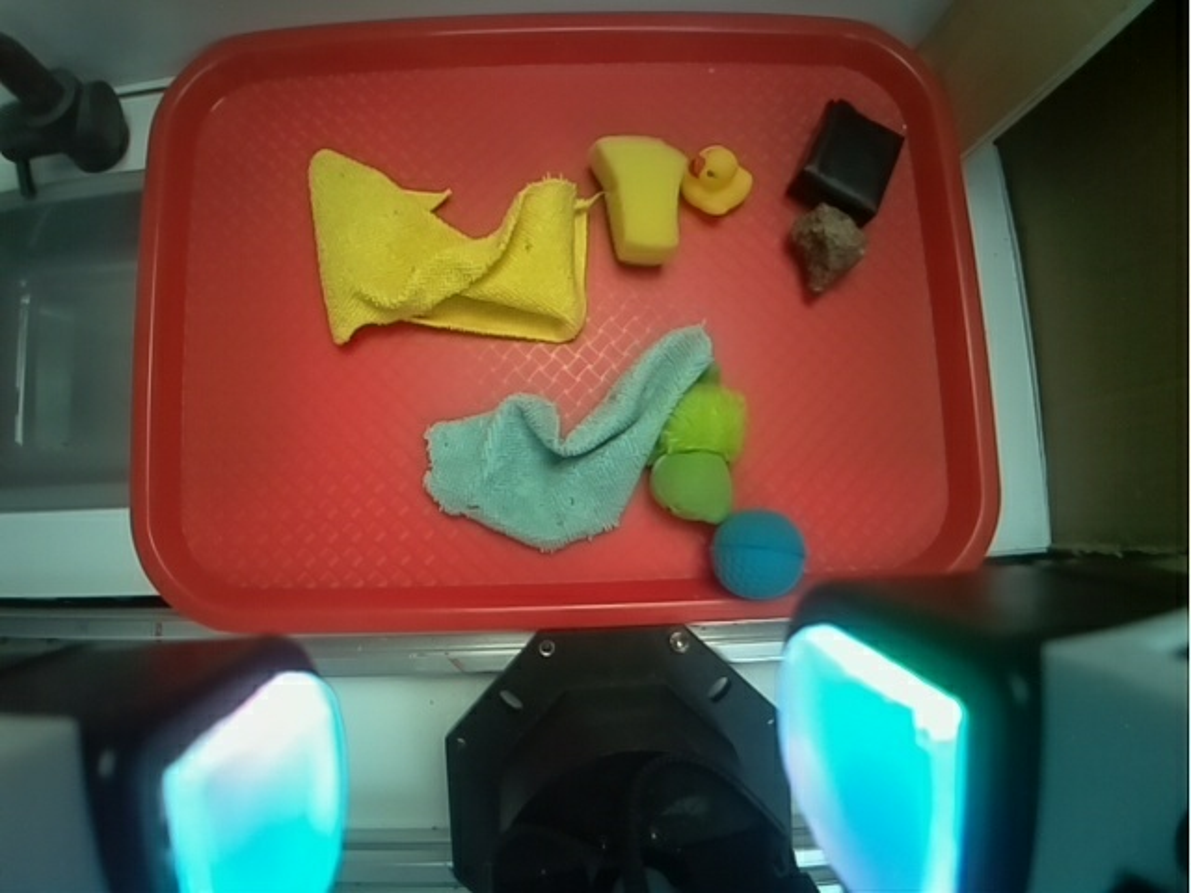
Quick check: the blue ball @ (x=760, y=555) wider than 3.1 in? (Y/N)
N

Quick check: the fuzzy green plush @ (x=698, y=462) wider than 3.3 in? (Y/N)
N

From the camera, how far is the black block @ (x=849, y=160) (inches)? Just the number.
11.1

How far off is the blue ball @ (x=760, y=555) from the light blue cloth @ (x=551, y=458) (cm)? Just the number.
9.9

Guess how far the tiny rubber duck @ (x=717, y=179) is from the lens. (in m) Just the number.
0.281

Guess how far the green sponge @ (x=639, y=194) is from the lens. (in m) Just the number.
0.271

